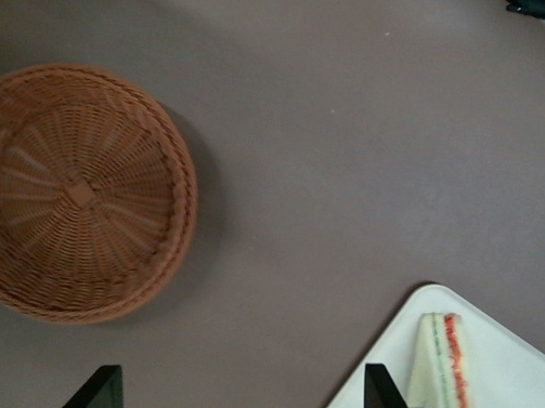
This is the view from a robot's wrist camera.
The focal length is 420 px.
Query: Camera distance of the surface at (494,341)? [centimeters] Answer in JSON.
Result: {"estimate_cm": 52.0}
Query: distance from camera to the tray at pixel (526,391)? [centimeters] Answer in JSON.
Result: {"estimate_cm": 52.4}
Query: In this picture, how far from the camera is the surface at (544,52)? [centimeters] Answer in JSON.
Result: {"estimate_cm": 48.3}
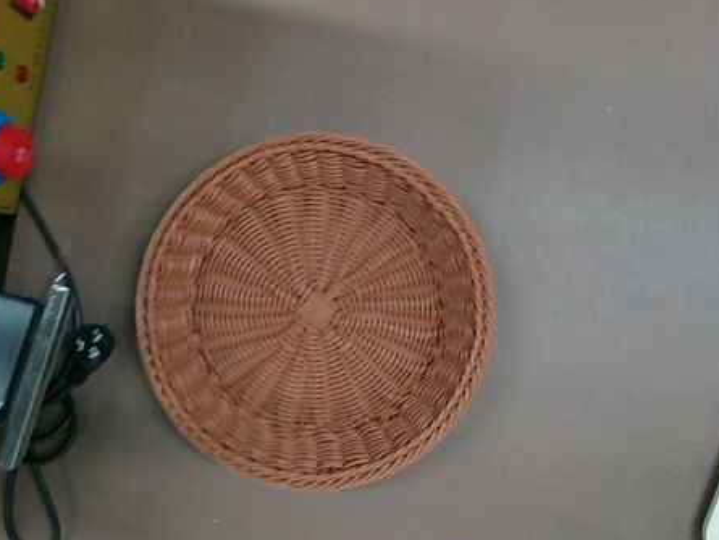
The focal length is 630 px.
Query: Camera distance of the surface at (29,147)? [centimeters] Answer in JSON.
Result: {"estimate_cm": 49.3}
Query: distance from camera to the basket at pixel (315,311)? [centimeters] Answer in JSON.
Result: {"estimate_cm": 54.3}
Query: In this picture, how far from the camera is the surface at (603,299)? [centimeters] Answer in JSON.
Result: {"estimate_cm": 57.0}
